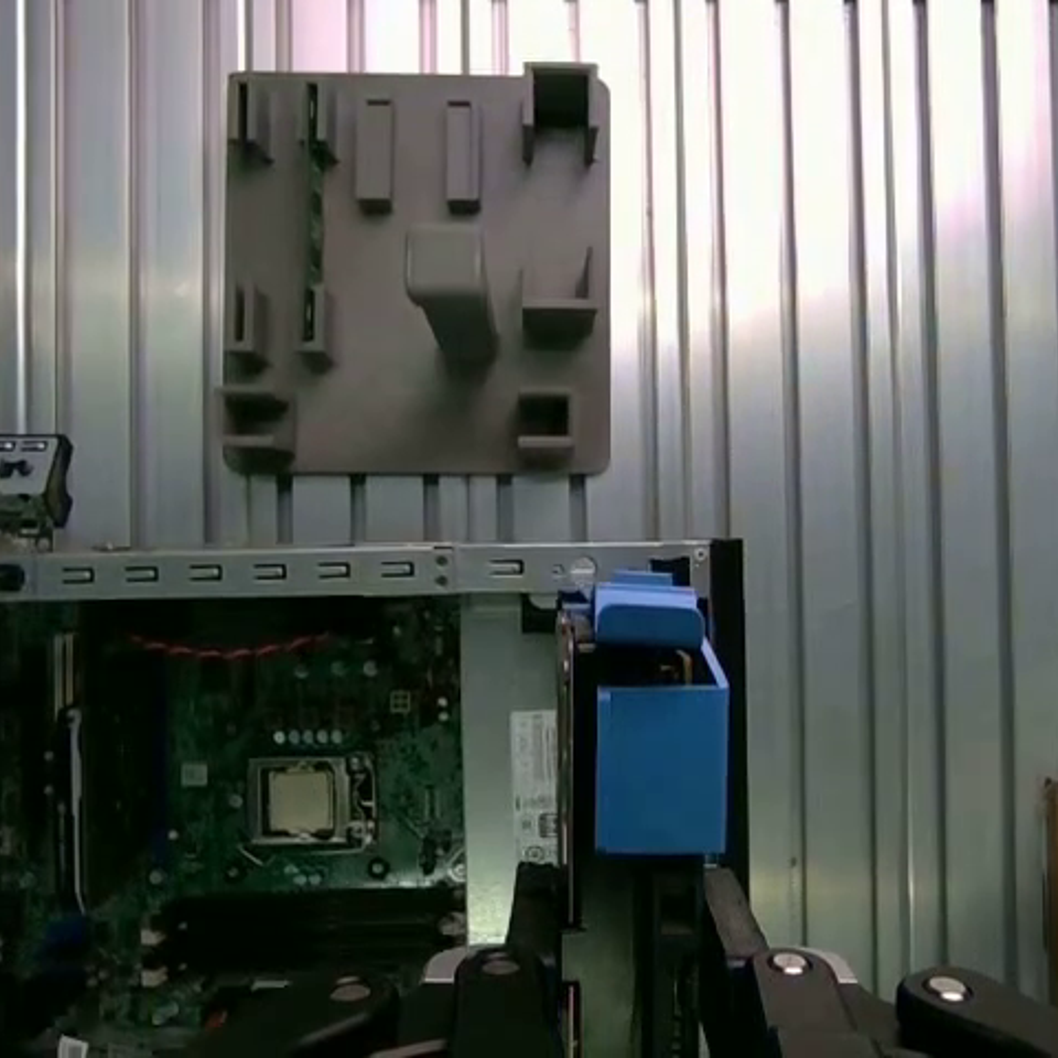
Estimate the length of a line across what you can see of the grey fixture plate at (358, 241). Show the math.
Physical size ≈ 21.5 cm
Opposite edges: (413, 76), (413, 472)
Size in pixels = 472 - 76 = 396 px
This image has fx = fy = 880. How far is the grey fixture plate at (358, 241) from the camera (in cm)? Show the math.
Depth = focal length * physical size / size in pixels = 880 * 21.5 / 396 = 47.8 cm
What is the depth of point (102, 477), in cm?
46.6
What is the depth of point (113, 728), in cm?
40.1
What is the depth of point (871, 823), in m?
0.482
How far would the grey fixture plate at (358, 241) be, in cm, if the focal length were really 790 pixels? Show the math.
Depth = focal length * physical size / size in pixels = 790 * 21.5 / 396 = 42.9 cm
